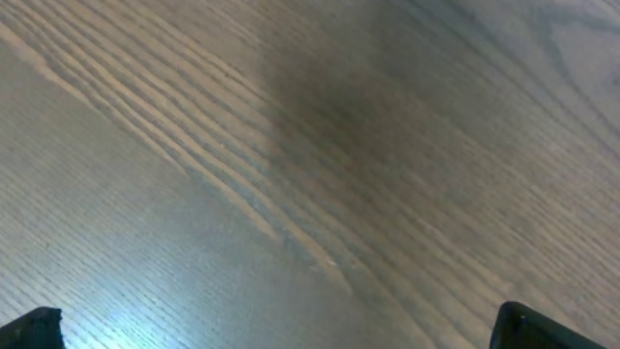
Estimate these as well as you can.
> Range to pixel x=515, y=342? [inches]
3.6 in.
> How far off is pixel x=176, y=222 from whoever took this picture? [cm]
29.4 cm.
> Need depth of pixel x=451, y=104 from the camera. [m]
0.336 m.
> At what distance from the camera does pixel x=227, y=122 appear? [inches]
12.1 in.
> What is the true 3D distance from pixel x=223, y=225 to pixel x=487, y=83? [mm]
218 mm.
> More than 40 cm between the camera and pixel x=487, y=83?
No.
